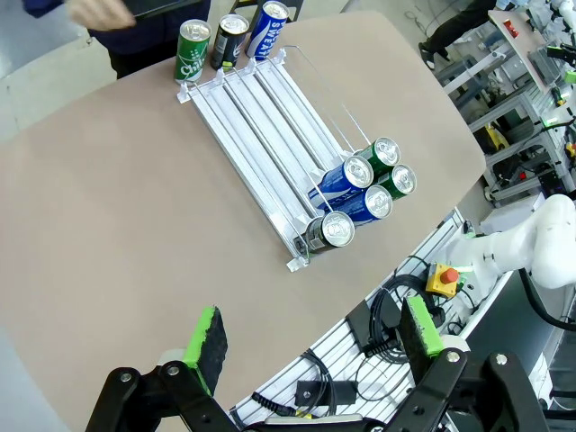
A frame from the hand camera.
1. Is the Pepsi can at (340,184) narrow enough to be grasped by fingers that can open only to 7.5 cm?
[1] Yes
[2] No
1
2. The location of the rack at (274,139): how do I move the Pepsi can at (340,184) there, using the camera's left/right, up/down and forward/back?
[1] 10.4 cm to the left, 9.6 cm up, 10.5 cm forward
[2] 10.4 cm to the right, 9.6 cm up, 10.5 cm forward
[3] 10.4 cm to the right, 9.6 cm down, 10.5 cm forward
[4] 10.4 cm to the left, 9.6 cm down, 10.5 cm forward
1
